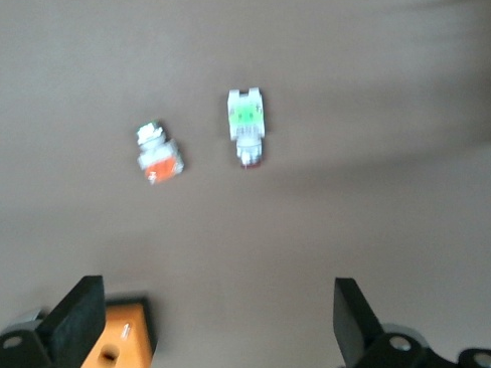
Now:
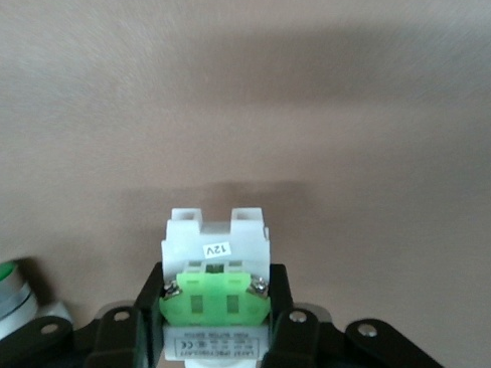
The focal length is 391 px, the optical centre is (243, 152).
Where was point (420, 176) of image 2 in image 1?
[316, 73]
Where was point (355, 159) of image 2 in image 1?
[289, 68]
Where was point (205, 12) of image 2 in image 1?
[229, 15]
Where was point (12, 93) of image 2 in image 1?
[156, 50]
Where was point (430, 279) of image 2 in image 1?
[326, 118]
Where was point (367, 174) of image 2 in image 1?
[295, 74]
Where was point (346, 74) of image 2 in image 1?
[283, 35]
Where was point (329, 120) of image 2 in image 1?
[278, 53]
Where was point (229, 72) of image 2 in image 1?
[239, 37]
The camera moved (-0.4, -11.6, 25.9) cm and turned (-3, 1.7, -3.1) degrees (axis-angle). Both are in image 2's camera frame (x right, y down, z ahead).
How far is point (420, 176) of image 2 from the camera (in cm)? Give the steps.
Match in image 1: (316, 73)
Lens distortion: small
Without the rotation = (316, 73) rotated by (3, -1.7, 3.1) degrees = (310, 56)
Disparity in y = 56 - 176 = -120 px
Pixels from centre = 56 - 152 = -96 px
Depth = (focal length * move down - pixels from centre * move ahead) / disparity = (391 * (-11.6) - (-96) * 25.9) / (-120) = (-4535.6 - (-2486.4)) / (-120) = -2049.2 / (-120) = 17.1 cm
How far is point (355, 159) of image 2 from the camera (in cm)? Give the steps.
Match in image 1: (289, 68)
Lens distortion: small
Without the rotation = (289, 68) rotated by (3, -1.7, 3.1) degrees = (283, 49)
Disparity in y = 49 - 159 = -110 px
Pixels from centre = 49 - 152 = -103 px
Depth = (focal length * move down - pixels from centre * move ahead) / disparity = (391 * (-11.6) - (-103) * 25.9) / (-110) = (-4535.6 - (-2667.7)) / (-110) = -1867.9 / (-110) = 17.0 cm
